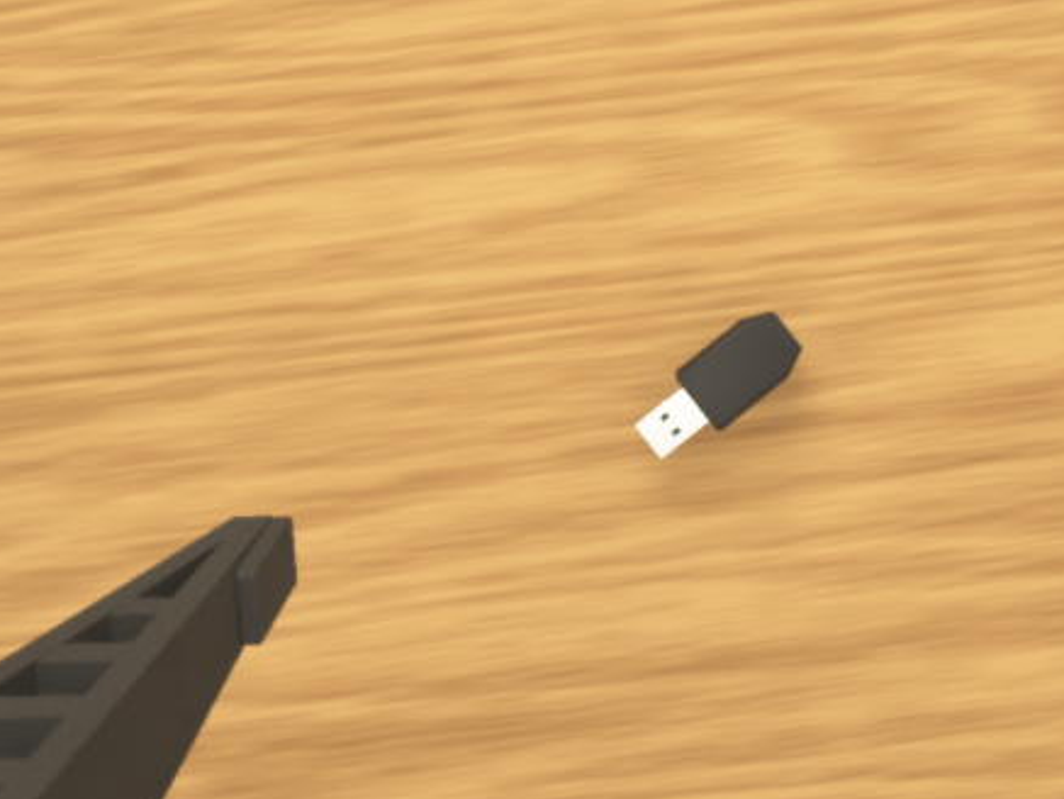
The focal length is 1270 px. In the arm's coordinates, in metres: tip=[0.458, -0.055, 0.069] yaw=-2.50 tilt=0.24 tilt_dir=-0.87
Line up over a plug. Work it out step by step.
Plug: pixel (724, 381)
Where the gripper would land: (713, 433)
Gap right in the picture ≈ 0.001 m
Gap up in the picture ≈ 0.012 m
Picture right, in the arm's axes = (cos(yaw), sin(yaw)) = (cos(-2.50), sin(-2.50)) = (-0.801, -0.598)
Picture up, in the arm's axes = (-sin(yaw), cos(yaw)) = (0.598, -0.801)
Move = gap right × picture right + gap up × picture up = 0.001 × (-0.801, -0.598) + 0.012 × (0.598, -0.801) = (0.006, -0.010) m
New position = tip + move = (0.458, -0.055) + (0.006, -0.010) = (0.464, -0.065) m
Distance to move = √(0.006² + (-0.010)²) = 0.012 m
Lined up before moving (within 0.02 m)? 0.012 < 0.02, so yes
